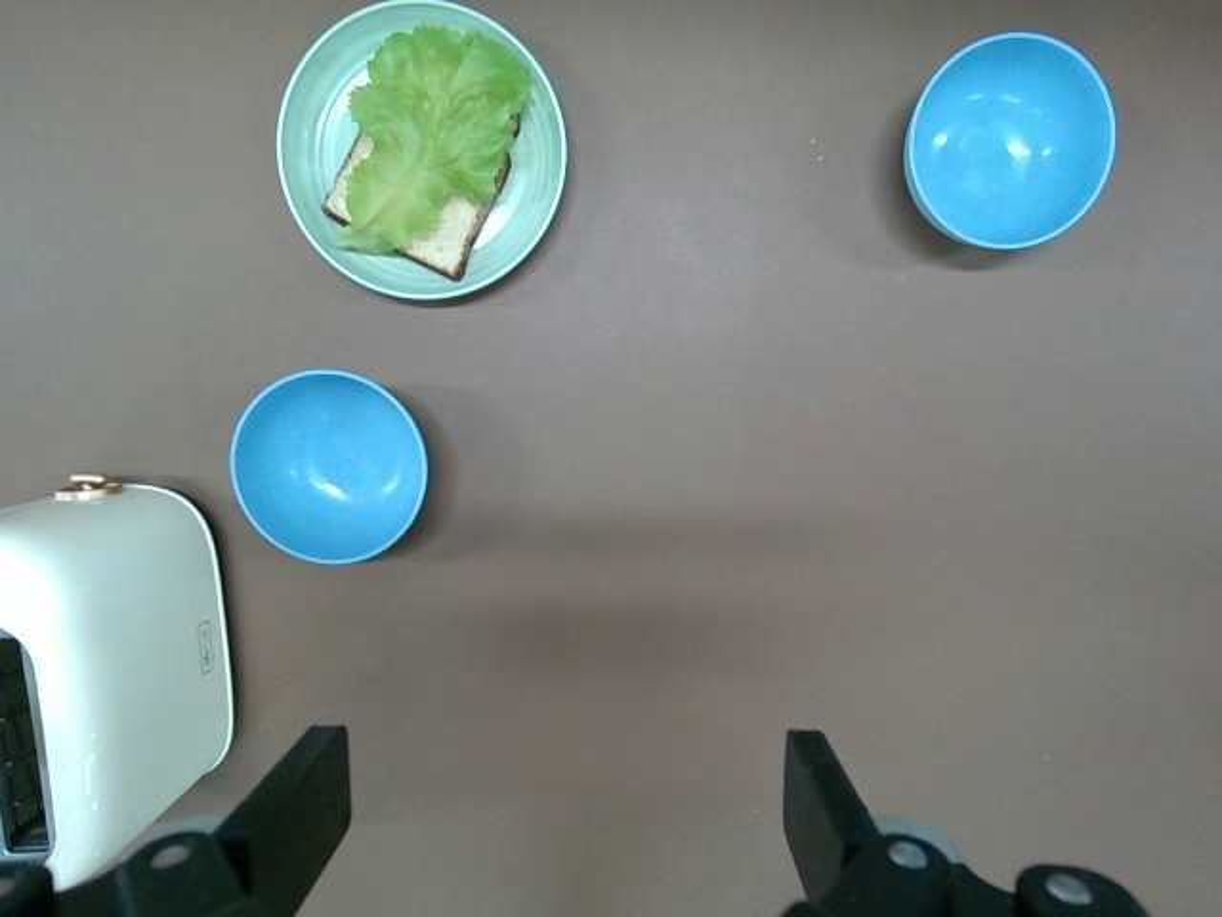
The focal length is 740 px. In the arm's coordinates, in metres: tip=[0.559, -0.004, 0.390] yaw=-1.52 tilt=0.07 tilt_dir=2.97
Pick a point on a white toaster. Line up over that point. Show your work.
White toaster: pixel (115, 669)
Where the gripper would land: (611, 467)
Error right in the picture ≈ -0.298 m
Error up in the picture ≈ -0.097 m
Picture right, in the arm's axes = (cos(yaw), sin(yaw)) = (cos(-1.52), sin(-1.52)) = (0.051, -0.999)
Picture up, in the arm's axes = (-sin(yaw), cos(yaw)) = (0.999, 0.051)
Move = error right × picture right + error up × picture up = -0.298 × (0.051, -0.999) + (-0.097) × (0.999, 0.051) = (-0.112, 0.293) m
Goal = tip + move = (0.559, -0.004) + (-0.112, 0.293) = (0.447, 0.289) m
Length of the move = √((-0.112)² + 0.293²) = 0.314 m
Lined up before moving (within 0.02 m)? 0.314 ≥ 0.02, so no
